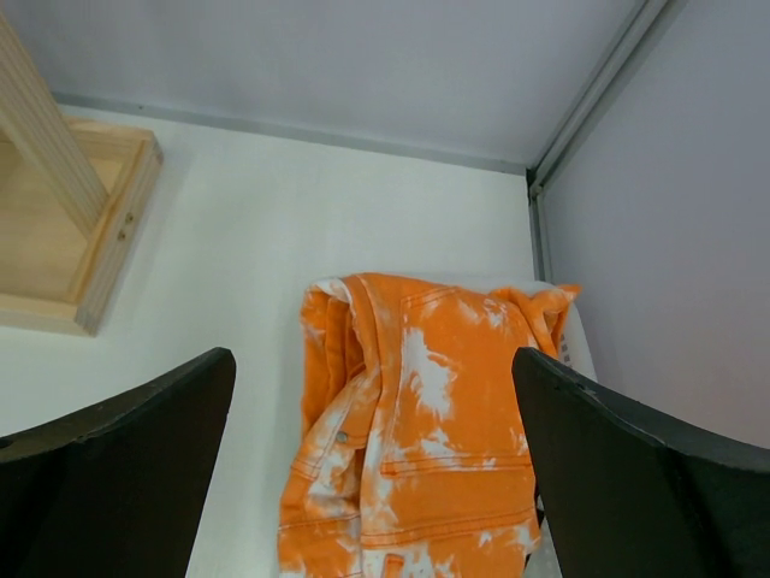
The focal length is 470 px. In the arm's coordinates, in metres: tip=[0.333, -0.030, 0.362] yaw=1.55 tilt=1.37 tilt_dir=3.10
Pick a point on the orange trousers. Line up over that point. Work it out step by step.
Orange trousers: pixel (410, 482)
Where the gripper would land: (332, 460)
Error right in the image ≈ 0.058 m
Error up in the image ≈ -0.011 m
Image right, in the arm's axes = (cos(yaw), sin(yaw)) = (cos(1.55), sin(1.55)) = (0.021, 1.000)
Image up, in the arm's axes = (-sin(yaw), cos(yaw)) = (-1.000, 0.021)
Move = error right × image right + error up × image up = 0.058 × (0.021, 1.000) + (-0.011) × (-1.000, 0.021) = (0.012, 0.058) m
New position = tip + move = (0.333, -0.030) + (0.012, 0.058) = (0.345, 0.028) m
Distance to move = √(0.012² + 0.058²) = 0.059 m
Already lined up (within 0.02 m)? 0.059 ≥ 0.02, so no
